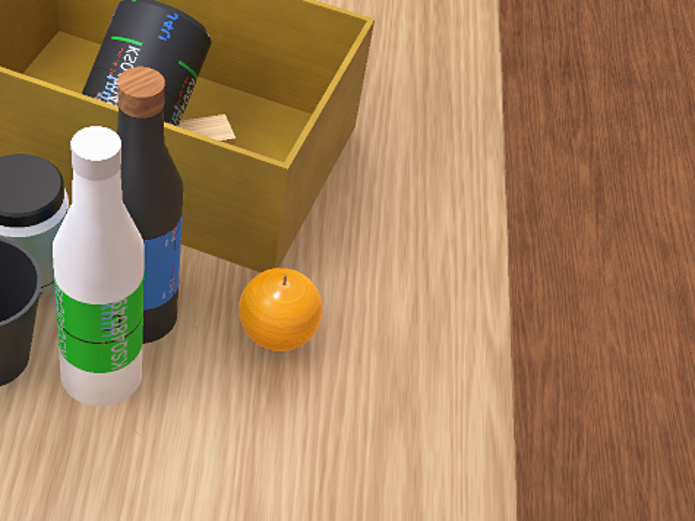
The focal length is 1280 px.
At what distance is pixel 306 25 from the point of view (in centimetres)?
108.8

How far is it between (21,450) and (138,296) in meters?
0.143

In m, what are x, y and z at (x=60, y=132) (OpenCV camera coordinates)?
(-0.224, -0.100, 0.988)

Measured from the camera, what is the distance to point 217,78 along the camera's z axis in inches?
45.76

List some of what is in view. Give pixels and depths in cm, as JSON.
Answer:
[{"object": "jar", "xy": [22, 207], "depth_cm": 90.5}, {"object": "bottle", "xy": [98, 278], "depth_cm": 81.3}]

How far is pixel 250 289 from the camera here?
944 mm

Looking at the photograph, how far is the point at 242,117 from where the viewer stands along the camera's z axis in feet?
3.736

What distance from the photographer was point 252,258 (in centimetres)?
101.3

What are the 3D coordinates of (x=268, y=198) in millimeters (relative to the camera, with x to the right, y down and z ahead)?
(-59, -47, 960)

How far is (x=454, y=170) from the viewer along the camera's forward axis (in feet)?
3.714

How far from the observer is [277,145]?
112.0 cm

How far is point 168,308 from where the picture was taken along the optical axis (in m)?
0.946
